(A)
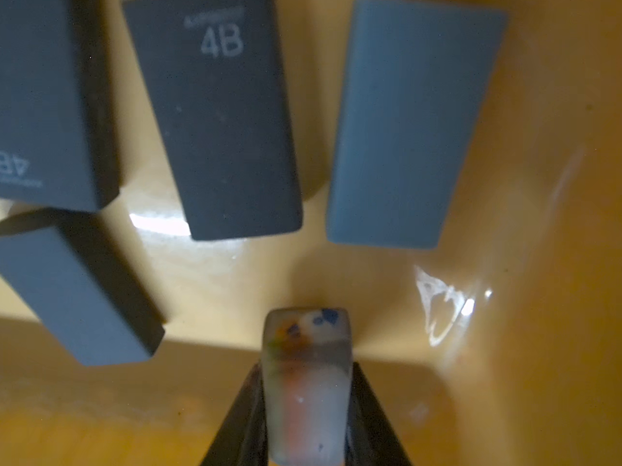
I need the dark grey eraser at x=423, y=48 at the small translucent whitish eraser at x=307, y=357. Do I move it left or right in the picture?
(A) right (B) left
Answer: B
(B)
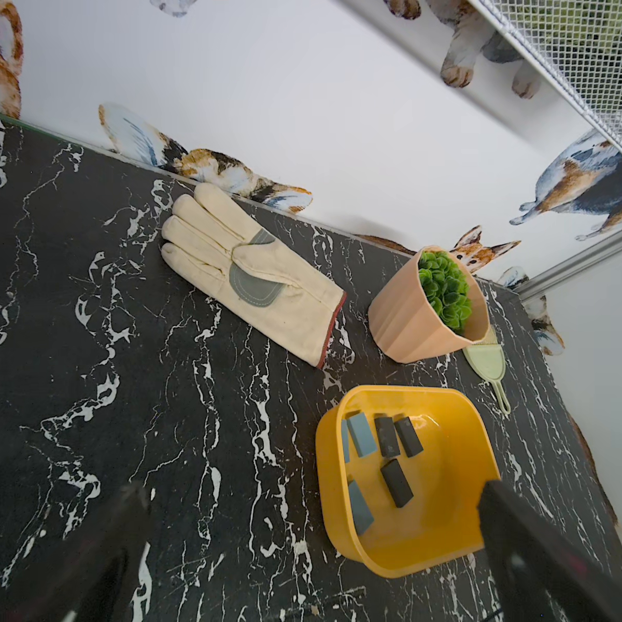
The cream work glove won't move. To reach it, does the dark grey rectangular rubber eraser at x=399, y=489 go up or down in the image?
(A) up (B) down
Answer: A
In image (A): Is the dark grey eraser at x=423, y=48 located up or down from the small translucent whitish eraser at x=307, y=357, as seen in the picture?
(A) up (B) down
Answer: A
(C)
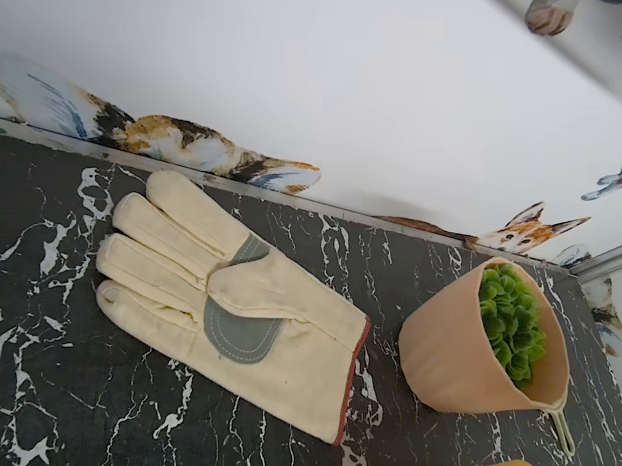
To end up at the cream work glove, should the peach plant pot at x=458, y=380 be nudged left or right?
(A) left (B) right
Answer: A
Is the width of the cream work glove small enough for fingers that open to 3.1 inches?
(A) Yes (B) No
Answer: B
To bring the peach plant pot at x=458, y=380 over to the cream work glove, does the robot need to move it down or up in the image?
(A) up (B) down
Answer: A
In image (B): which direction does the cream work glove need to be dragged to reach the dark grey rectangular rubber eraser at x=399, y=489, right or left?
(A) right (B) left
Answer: A
